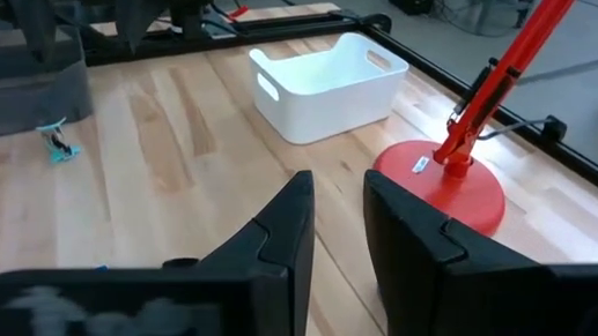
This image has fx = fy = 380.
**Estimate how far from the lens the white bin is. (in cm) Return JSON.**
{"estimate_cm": 45.0}

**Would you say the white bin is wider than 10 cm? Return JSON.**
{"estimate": true}

